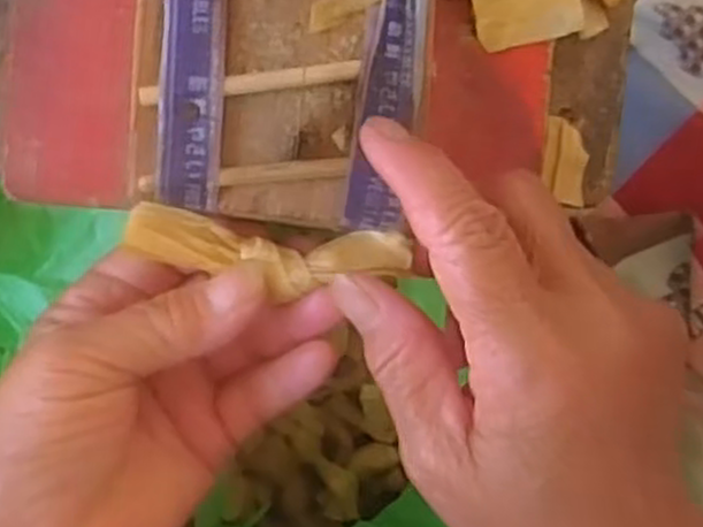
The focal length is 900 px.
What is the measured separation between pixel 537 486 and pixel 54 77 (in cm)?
18.6

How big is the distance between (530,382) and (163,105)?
12.7 cm

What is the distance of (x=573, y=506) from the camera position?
0.775 feet

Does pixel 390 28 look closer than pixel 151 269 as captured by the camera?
Yes

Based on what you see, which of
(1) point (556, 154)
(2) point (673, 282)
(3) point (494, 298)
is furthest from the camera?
(2) point (673, 282)

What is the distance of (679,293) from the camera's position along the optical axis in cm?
53.5

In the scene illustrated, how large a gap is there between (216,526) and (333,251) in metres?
0.263

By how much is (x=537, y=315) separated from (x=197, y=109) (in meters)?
0.111

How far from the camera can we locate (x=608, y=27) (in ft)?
0.971

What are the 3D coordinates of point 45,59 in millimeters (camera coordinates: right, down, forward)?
(-95, -64, 274)

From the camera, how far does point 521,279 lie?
0.740 feet

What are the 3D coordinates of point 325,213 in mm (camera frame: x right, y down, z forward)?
(-8, -15, 265)

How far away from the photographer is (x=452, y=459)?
0.245 m

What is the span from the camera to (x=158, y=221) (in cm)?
26.2

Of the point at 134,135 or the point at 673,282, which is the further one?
the point at 673,282

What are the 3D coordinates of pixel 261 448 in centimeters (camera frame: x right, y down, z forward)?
(-5.5, 11.3, 55.4)

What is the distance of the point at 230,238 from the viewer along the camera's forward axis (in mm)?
273

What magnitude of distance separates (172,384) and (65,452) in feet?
0.173

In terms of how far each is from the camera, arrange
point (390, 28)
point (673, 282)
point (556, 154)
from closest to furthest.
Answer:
point (390, 28)
point (556, 154)
point (673, 282)

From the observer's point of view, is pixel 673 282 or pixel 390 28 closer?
pixel 390 28

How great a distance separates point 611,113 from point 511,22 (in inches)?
1.96

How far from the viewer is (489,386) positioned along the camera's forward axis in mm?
229

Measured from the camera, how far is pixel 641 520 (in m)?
0.244
